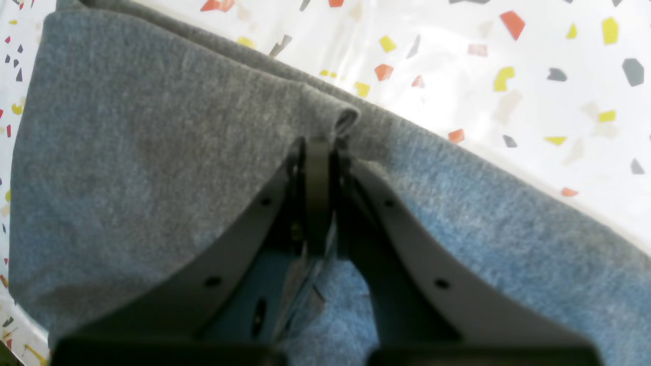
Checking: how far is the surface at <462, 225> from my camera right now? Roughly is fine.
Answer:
5 inches
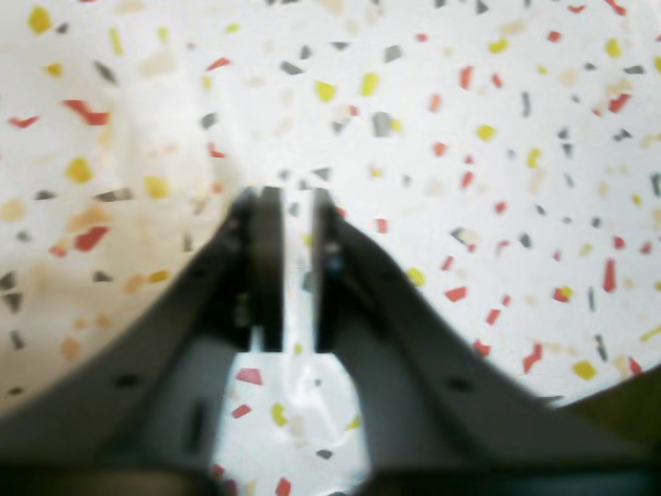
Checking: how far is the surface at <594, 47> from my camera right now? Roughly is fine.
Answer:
10 inches
